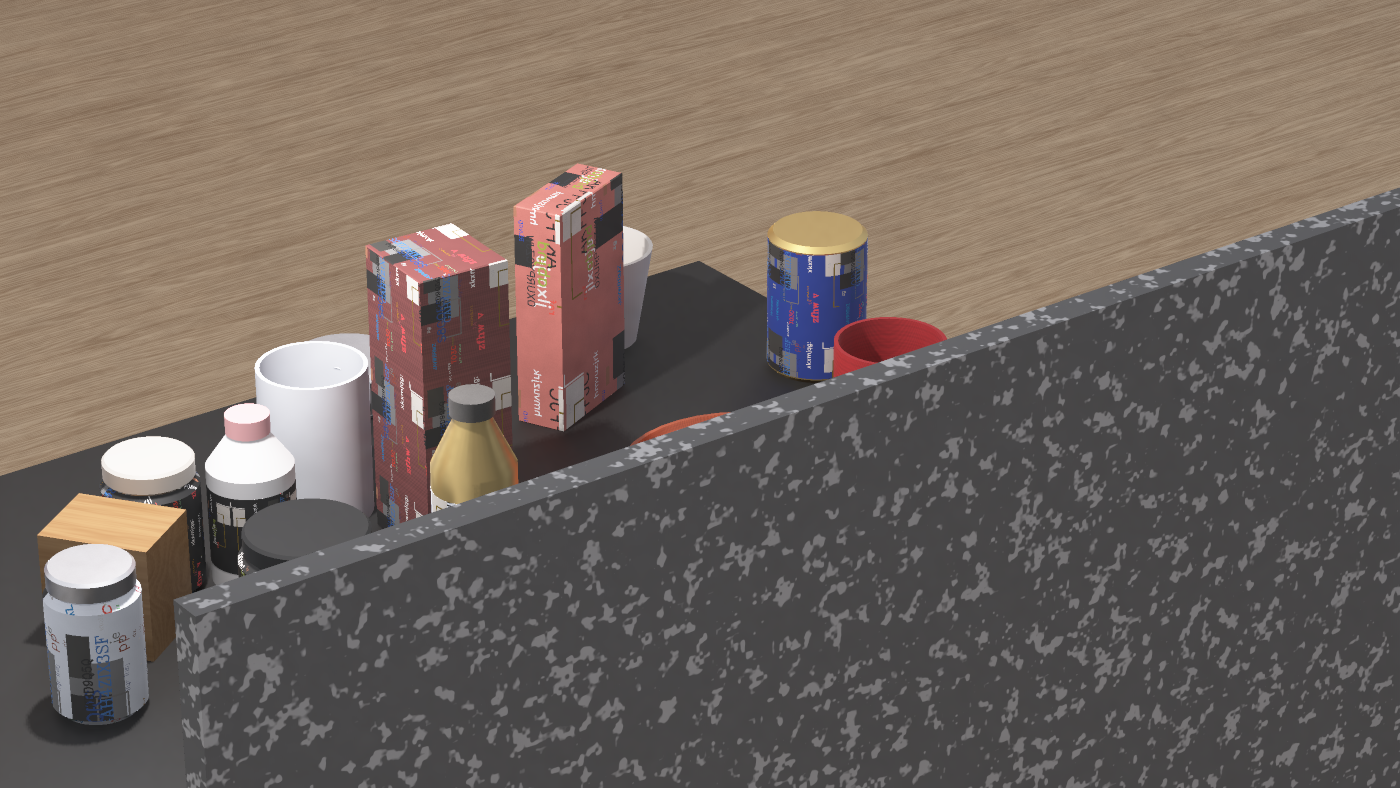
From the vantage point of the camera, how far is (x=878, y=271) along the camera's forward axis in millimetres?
4678

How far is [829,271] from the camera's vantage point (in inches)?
110.66

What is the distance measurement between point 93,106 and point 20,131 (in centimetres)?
12.2

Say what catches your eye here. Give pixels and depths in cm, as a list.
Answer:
- bottle [243, 482]: 252.9 cm
- jar [95, 634]: 238.1 cm

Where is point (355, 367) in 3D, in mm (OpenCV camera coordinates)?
(-237, -18, 2654)

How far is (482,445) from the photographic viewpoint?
8.091 feet

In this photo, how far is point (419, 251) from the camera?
2.552 meters

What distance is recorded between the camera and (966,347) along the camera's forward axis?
6.614ft

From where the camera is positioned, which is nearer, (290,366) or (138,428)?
(290,366)

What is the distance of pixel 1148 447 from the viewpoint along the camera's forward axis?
212.3 centimetres

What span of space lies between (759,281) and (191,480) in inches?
85.08

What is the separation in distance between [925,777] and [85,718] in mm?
589

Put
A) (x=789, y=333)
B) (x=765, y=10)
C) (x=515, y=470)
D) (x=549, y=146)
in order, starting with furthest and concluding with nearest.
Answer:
(x=765, y=10)
(x=549, y=146)
(x=789, y=333)
(x=515, y=470)

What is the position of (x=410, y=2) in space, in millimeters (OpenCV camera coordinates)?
(-415, -561, 5523)

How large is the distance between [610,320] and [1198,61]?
8.661 ft

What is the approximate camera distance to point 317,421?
2.605 metres

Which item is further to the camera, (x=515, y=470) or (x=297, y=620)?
(x=515, y=470)

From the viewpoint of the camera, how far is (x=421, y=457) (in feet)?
8.429
